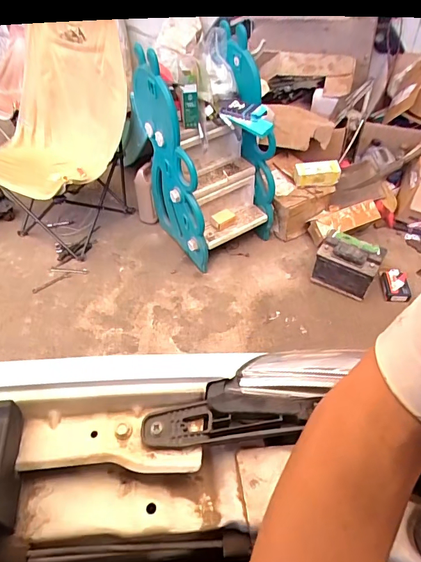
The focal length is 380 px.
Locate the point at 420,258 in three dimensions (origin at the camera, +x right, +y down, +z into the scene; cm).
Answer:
(97.8, -10.6, 177.5)

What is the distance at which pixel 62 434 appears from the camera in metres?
0.32

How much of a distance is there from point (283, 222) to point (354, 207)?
32.9 centimetres

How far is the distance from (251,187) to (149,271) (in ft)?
2.08

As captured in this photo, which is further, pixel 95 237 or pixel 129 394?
pixel 95 237

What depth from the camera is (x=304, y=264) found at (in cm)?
182.3

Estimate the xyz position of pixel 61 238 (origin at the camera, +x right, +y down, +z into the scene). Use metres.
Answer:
(-0.763, -0.217, 1.950)

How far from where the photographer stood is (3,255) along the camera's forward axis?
191.9 centimetres

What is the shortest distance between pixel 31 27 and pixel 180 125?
0.94 meters

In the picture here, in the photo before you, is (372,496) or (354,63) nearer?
(372,496)

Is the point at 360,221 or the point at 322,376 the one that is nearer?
the point at 322,376

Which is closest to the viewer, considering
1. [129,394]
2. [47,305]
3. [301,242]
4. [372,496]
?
[372,496]

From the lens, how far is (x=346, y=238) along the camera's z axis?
1612mm

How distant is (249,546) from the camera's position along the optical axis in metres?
0.29

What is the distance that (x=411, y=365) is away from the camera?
21.1 cm

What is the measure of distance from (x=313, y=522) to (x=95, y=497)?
18.4 cm

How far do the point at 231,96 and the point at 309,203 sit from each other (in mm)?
600

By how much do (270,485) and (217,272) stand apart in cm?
153.3

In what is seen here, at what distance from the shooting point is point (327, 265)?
5.339 feet

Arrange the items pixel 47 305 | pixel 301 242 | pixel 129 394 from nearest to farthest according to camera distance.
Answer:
pixel 129 394
pixel 47 305
pixel 301 242

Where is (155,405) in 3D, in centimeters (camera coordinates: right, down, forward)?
(-4.7, 10.6, 32.6)

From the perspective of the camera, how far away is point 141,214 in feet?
6.71

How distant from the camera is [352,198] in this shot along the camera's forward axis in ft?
6.18
